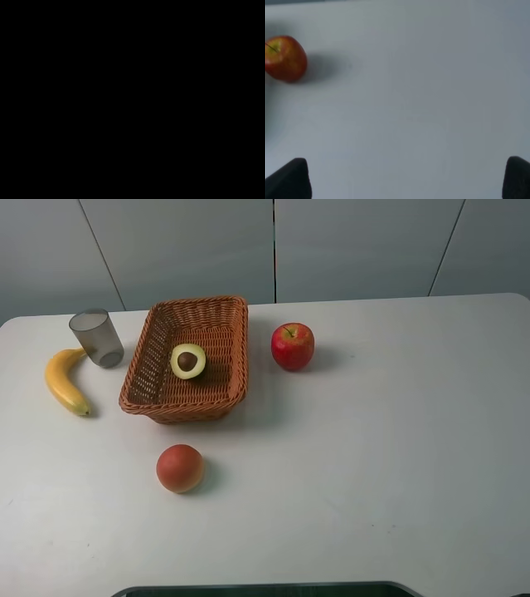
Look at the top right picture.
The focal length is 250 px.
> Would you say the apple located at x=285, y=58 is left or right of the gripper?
Left.
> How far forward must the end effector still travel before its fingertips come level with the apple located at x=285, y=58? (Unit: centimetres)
34.6 cm.
